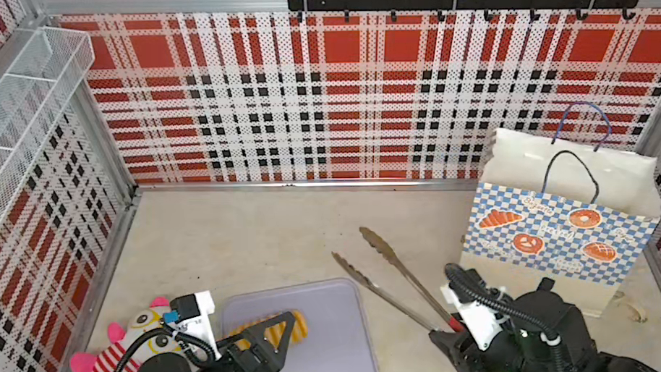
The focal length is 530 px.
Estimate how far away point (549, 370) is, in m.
0.54
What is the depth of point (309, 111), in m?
1.13
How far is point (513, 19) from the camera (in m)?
0.97
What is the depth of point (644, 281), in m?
1.07
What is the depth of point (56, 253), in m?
1.00
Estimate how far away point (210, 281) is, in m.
1.08
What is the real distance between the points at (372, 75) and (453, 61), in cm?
16.2
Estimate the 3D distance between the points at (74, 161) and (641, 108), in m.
1.18
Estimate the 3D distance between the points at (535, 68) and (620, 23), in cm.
16.2
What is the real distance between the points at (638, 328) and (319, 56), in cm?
79.2
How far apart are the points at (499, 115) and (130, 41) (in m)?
0.76
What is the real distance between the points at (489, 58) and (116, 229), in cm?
89.8
